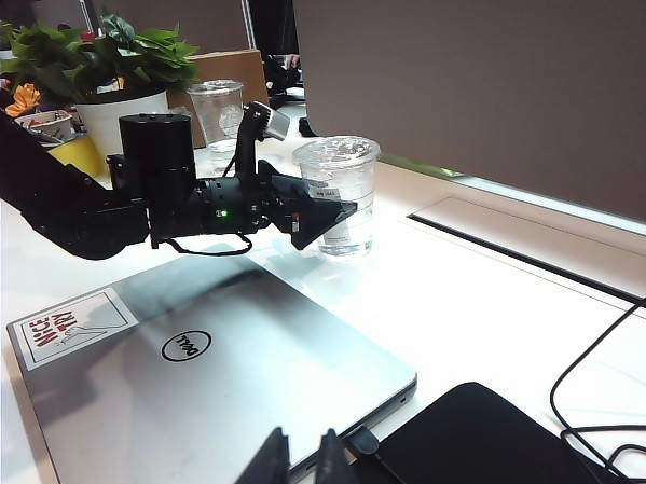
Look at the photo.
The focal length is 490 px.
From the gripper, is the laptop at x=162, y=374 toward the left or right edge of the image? left
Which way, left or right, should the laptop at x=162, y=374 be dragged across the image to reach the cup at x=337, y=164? right
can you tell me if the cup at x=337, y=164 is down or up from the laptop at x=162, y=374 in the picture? up
